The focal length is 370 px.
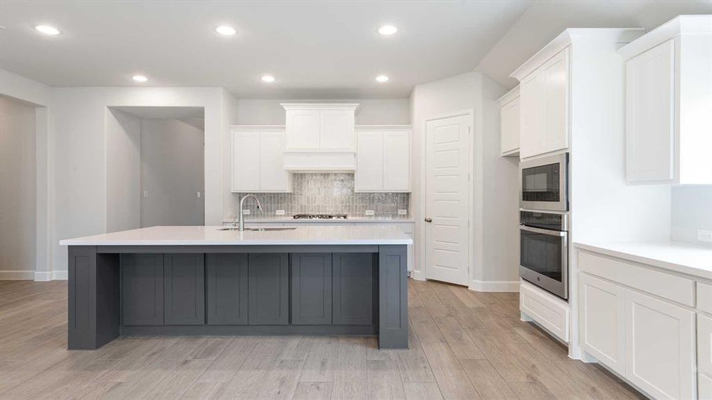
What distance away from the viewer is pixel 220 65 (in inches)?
175

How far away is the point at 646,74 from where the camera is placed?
2375 mm

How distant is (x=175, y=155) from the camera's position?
683cm

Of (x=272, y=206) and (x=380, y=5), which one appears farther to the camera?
(x=272, y=206)

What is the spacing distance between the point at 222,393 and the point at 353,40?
3267mm

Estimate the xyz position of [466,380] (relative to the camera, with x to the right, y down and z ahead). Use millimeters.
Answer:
(705, 1155, 2365)

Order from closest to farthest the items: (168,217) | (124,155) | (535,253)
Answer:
1. (535,253)
2. (124,155)
3. (168,217)

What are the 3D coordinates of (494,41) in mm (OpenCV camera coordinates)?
(1403, -1617, 3754)

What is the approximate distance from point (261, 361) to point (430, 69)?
3768 mm

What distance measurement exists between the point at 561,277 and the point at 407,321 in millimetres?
1193

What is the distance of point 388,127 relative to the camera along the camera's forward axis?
554 cm

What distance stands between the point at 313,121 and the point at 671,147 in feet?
13.3

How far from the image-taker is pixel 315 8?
312 cm

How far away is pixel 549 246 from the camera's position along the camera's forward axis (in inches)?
114

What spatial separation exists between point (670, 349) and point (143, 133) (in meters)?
6.98

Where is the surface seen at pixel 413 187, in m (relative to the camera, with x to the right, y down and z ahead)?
(0.85, -0.19, 5.49)

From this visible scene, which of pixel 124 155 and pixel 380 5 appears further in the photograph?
pixel 124 155

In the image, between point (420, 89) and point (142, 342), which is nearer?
point (142, 342)

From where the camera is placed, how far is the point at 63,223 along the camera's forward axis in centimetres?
523

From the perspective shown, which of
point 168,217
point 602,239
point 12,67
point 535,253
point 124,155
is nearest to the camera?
point 602,239

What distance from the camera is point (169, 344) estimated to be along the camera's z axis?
2.95 metres

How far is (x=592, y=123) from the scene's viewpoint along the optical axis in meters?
2.63

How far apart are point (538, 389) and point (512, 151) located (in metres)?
2.72
